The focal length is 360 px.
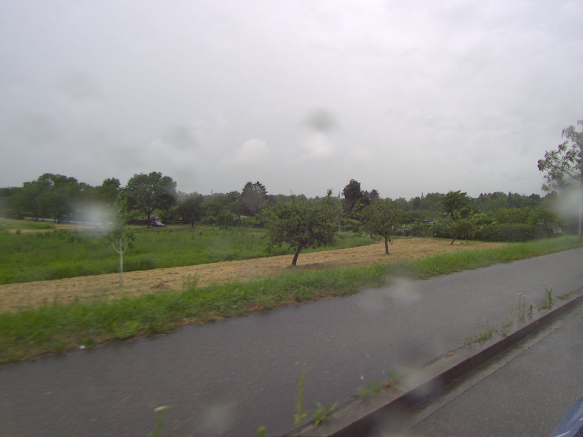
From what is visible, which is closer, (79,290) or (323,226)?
(79,290)

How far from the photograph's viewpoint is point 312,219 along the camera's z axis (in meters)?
20.2

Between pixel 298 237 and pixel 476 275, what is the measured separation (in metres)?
14.2

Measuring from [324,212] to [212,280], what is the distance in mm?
7242

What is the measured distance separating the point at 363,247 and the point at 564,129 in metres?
33.0

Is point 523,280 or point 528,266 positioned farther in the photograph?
point 528,266

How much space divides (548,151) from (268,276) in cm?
4737

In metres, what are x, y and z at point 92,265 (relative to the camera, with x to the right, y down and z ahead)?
(-14.10, 3.21, 26.18)

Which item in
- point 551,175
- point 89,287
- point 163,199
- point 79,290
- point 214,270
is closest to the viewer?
point 79,290

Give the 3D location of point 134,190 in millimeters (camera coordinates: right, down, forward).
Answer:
(-33807, -5880, 79317)

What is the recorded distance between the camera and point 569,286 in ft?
22.7

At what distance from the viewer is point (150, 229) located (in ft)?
263

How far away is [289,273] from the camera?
740 inches

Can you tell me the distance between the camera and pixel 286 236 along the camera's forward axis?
66.8ft

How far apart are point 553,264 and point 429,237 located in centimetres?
3838

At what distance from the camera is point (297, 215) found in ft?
66.9

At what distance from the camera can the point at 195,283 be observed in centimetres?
1720

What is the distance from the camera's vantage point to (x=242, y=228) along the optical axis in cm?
7661

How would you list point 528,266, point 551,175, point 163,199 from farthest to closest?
point 163,199
point 551,175
point 528,266

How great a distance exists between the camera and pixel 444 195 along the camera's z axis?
50.7 metres

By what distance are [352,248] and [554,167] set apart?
3291cm

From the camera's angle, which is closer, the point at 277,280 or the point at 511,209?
the point at 277,280

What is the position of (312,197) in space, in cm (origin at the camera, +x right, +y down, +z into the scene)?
(122, -121, 2129)
